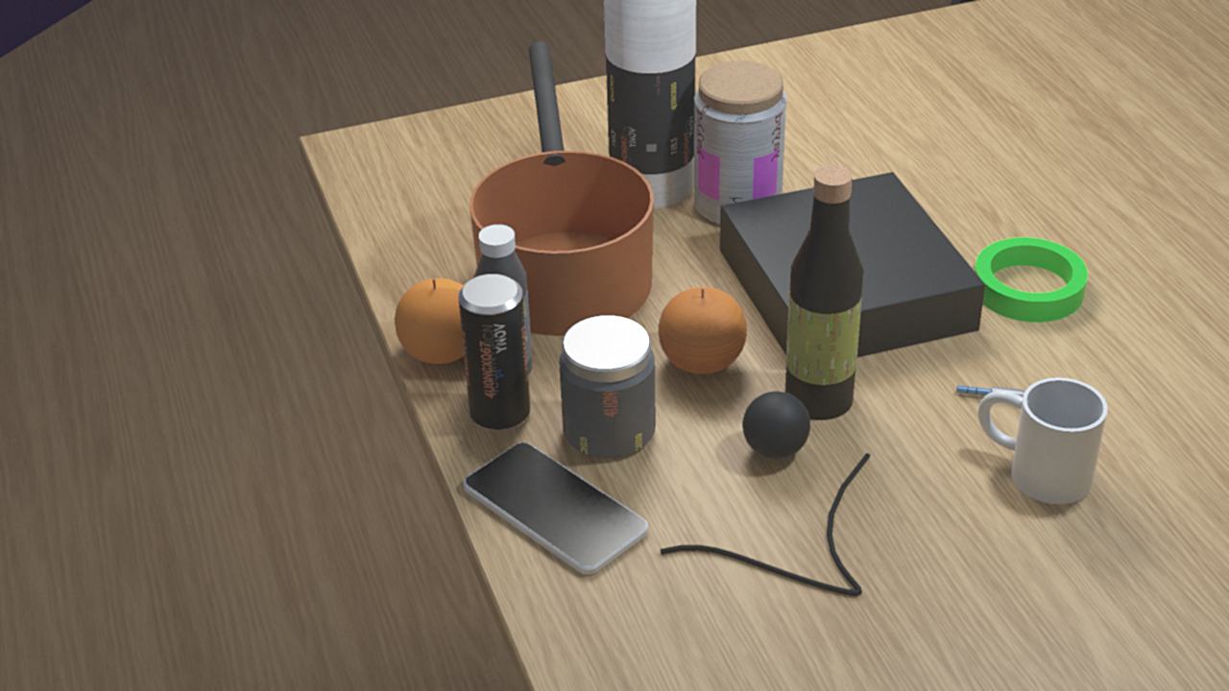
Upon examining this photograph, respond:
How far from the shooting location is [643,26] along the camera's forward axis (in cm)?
164.1

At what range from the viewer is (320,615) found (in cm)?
255.7

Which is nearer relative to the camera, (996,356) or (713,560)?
(713,560)

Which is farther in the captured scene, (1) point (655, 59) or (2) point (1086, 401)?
(1) point (655, 59)

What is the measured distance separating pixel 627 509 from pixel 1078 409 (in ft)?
1.24

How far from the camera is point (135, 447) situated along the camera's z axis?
285.9cm

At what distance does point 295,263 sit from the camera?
3.26 meters

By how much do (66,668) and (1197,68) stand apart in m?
1.71

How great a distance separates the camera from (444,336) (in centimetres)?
153.4

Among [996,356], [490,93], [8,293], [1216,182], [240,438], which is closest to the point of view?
[996,356]

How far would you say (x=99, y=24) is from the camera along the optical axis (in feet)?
13.18

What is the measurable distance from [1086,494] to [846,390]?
216mm

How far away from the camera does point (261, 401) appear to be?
294.3 cm

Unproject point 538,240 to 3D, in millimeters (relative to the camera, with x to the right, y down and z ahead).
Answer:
(-75, -103, 1721)

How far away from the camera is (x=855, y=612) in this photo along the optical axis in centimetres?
133.0

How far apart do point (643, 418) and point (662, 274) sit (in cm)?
25.8

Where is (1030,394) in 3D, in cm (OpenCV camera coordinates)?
(33.7, 4.0, 141.4)

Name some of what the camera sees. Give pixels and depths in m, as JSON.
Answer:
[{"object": "can", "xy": [494, 351], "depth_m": 1.445}, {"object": "pot", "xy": [570, 218], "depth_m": 1.721}]
